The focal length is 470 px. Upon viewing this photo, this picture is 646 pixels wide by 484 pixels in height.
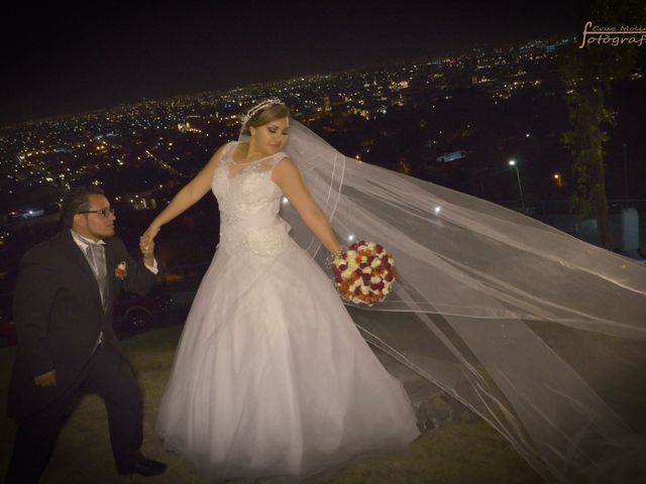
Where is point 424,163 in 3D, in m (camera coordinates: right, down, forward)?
(8.43, -6.50, 39.19)

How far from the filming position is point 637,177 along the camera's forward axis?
1377 inches

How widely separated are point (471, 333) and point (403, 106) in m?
44.3

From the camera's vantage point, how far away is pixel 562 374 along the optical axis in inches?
141

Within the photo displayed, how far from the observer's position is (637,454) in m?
3.05

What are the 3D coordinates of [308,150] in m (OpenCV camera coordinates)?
(-0.13, -0.79, 4.09)

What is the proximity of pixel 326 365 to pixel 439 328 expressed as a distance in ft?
3.45

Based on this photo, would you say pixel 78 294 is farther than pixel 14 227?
No

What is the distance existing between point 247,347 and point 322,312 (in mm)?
600

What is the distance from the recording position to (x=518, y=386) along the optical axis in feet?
11.5

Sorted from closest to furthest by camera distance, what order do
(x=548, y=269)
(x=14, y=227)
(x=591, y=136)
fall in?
(x=548, y=269) < (x=591, y=136) < (x=14, y=227)

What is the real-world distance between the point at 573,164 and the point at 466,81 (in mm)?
29196

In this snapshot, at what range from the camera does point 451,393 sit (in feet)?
12.3

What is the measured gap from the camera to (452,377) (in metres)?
3.86

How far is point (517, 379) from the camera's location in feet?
11.6

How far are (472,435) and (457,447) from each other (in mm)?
208

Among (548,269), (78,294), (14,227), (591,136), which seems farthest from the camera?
(14,227)

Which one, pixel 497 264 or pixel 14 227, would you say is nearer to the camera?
pixel 497 264

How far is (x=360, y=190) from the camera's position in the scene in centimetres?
423

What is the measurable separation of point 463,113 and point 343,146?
1314 centimetres

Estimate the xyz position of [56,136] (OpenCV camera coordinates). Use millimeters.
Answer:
(-19738, -7798, 34875)

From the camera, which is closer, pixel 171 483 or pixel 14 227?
pixel 171 483

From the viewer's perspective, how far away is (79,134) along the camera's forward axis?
36406 millimetres
